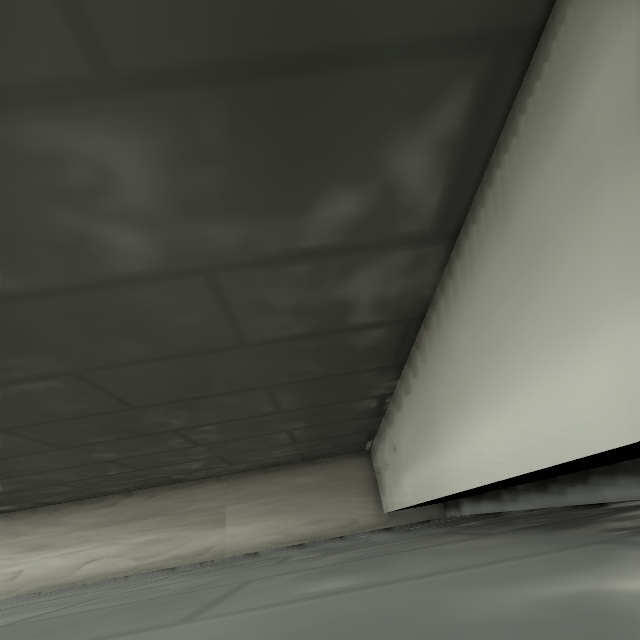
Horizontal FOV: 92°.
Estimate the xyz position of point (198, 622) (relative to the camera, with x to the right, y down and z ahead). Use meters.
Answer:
(-0.029, 0.073, 0.074)

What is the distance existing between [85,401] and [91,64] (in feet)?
0.77

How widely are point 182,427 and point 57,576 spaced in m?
0.44

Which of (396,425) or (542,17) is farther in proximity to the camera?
(396,425)

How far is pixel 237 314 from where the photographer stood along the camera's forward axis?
0.17 m

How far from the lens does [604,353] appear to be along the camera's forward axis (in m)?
0.08

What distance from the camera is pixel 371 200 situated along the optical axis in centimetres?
12.5

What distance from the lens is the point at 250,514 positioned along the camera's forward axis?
52.0cm

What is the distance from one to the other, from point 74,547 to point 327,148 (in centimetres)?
71.5

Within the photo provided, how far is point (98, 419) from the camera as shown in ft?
0.87

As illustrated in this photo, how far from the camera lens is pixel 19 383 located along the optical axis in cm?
19.9

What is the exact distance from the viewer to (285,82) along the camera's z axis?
0.09 meters

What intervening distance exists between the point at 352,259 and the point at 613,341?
0.327 ft

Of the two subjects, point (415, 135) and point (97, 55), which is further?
point (415, 135)

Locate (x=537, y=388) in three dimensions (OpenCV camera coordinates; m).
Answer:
(0.079, 0.025, 0.112)

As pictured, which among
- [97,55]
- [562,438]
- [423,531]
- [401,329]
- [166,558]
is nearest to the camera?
[97,55]

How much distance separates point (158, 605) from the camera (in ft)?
0.37

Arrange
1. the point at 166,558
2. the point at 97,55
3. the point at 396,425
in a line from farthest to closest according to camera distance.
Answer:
1. the point at 166,558
2. the point at 396,425
3. the point at 97,55

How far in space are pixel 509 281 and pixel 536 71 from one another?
0.07m

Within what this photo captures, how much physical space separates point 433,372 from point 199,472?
0.46 meters

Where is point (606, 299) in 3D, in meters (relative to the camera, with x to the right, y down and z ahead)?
(0.075, -0.005, 0.081)

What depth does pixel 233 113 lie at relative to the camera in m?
0.09
